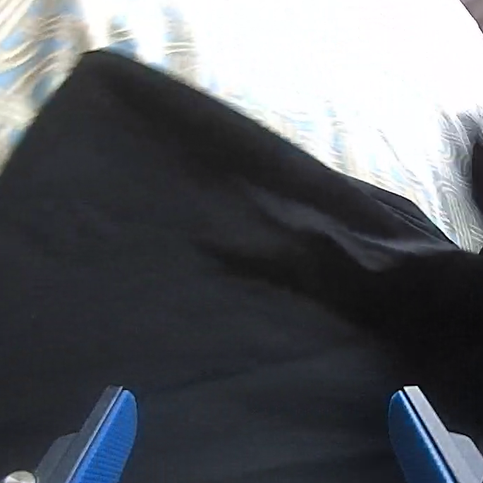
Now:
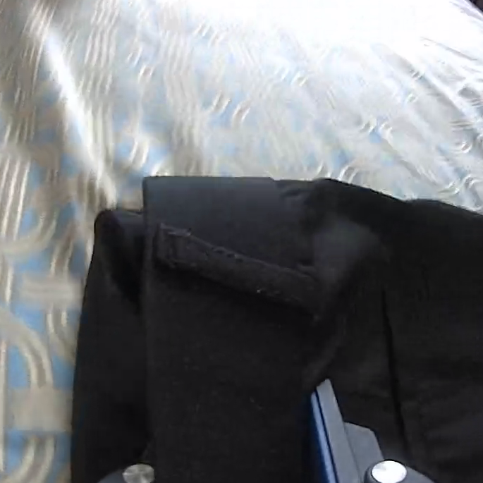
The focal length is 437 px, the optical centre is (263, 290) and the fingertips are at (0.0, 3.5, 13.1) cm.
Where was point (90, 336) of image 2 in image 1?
[25, 160]
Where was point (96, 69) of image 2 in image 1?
out of view
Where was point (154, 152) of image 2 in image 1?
[153, 29]
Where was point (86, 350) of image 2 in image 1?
[16, 174]
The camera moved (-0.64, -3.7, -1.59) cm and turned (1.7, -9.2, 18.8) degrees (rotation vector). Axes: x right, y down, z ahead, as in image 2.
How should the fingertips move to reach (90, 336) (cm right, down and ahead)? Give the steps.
Match in image 1: (25, 160)
Lens distortion: too large to triangulate
Depth by eye ≈ 15.9 cm
Right of the camera ≈ -6.7 cm
Down from the camera ≈ 1.8 cm
Offset = (right, down, depth) − fingertips = (-6.7, 1.8, 15.9) − (0.0, 3.5, 13.1) = (-6.7, -1.7, 2.8) cm
Is that point where the fingertips would close? no
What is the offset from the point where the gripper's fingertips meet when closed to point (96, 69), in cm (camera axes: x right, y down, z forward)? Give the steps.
Match in image 1: out of view, so can't triangulate
Depth by eye ≈ 25.2 cm
Right of the camera ≈ -11.3 cm
Down from the camera ≈ -14.9 cm
Offset = (right, down, depth) − fingertips = (-11.3, -14.9, 25.2) − (0.0, 3.5, 13.1) = (-11.3, -18.4, 12.1) cm
Is that point where the fingertips would close? no
